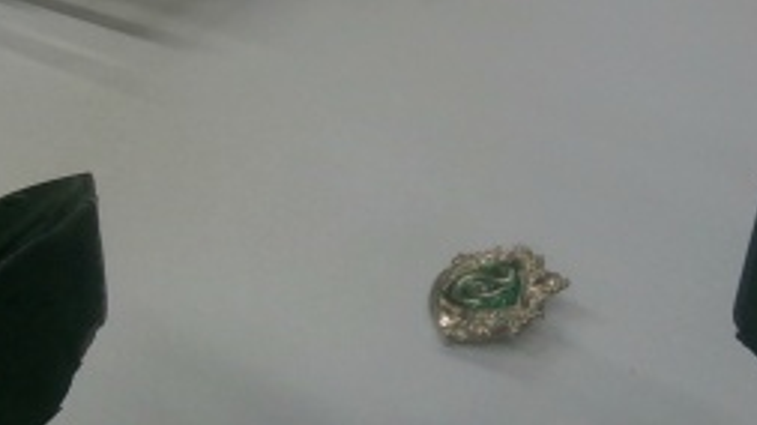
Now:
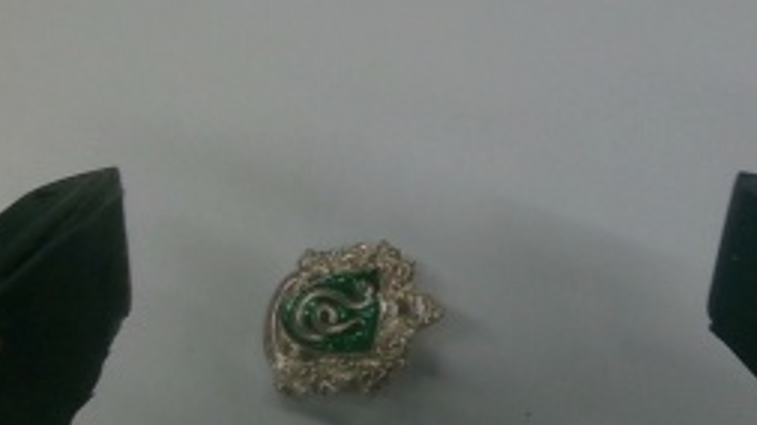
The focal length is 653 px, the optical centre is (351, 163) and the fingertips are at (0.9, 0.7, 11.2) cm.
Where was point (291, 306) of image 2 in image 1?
[450, 284]
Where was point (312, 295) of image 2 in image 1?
[467, 277]
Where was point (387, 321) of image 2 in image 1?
[527, 289]
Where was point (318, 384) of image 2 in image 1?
[476, 330]
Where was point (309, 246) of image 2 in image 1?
[460, 252]
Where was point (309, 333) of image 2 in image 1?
[467, 298]
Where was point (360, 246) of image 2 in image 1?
[500, 248]
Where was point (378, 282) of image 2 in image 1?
[517, 266]
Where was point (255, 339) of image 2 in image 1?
[422, 311]
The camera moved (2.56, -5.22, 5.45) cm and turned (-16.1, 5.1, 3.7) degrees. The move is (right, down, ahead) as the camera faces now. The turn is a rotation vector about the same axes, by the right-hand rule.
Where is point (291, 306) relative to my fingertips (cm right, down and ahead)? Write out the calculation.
Same point in image 1: (450, 284)
Lens distortion: small
With the camera's turn undone = (450, 284) rotated by (16.1, -5.1, -3.7) degrees = (392, 94)
Parallax in y = 94 - 306 = -212 px
Pixels from centre = 94 - 163 = -69 px
Depth = (focal length * move down - pixels from centre * move ahead) / parallax = (653 * (-5.22) - (-69) * 5.45) / (-212) = (-3408.66 - (-376.05)) / (-212) = -3032.61 / (-212) = 14.3 cm
Right of the camera = (x - centre x) * depth / focal length = (291 - 351) * 14.3 / 653 = -1.3 cm
Down from the camera = (y - centre y) * depth / focal length = (306 - 163) * 14.3 / 653 = 3.1 cm
Offset = (right, down, depth) - fingertips = (-1.3, 3.1, 14.3) - (0.9, 0.7, 11.2) = (-2.2, 2.4, 3.1) cm
Between the fingers? no
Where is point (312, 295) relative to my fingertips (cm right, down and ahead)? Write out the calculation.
Same point in image 1: (467, 277)
Lens distortion: small
With the camera's turn undone = (467, 277) rotated by (16.1, -5.1, -3.7) degrees = (408, 86)
Parallax in y = 86 - 295 = -209 px
Pixels from centre = 86 - 163 = -77 px
Depth = (focal length * move down - pixels from centre * move ahead) / parallax = (653 * (-5.22) - (-77) * 5.45) / (-209) = (-3408.66 - (-419.65)) / (-209) = -2989.01 / (-209) = 14.3 cm
Right of the camera = (x - centre x) * depth / focal length = (312 - 351) * 14.3 / 653 = -0.9 cm
Down from the camera = (y - centre y) * depth / focal length = (295 - 163) * 14.3 / 653 = 2.9 cm
Offset = (right, down, depth) - fingertips = (-0.9, 2.9, 14.3) - (0.9, 0.7, 11.2) = (-1.8, 2.2, 3.1) cm
Between the fingers? no
